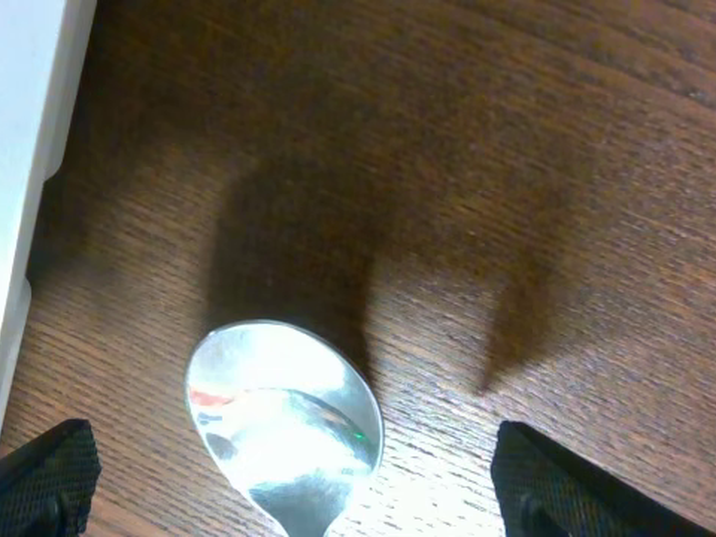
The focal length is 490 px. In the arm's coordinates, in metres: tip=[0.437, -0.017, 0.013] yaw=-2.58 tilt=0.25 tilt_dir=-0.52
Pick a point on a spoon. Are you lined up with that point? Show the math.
Spoon: pixel (287, 416)
Spot straight below the gripper: (296, 410)
Offset right in the picture ≈ -0.002 m
Offset up in the picture ≈ -0.002 m
Picture right, in the arm's axes = (cos(yaw), sin(yaw)) = (cos(-2.58), sin(-2.58)) = (-0.846, -0.533)
Picture up, in the arm's axes = (-sin(yaw), cos(yaw)) = (0.533, -0.846)
Move = offset right · picture right + offset up · picture up = -0.002 · (-0.846, -0.533) + (-0.002) · (0.533, -0.846) = (0.001, 0.003) m
New position = tip + move = (0.437, -0.017) + (0.001, 0.003) = (0.438, -0.014) m
Distance to move = √(0.001² + 0.003²) = 0.003 m
Lined up (within 0.02 m)? 0.003 < 0.02, so yes
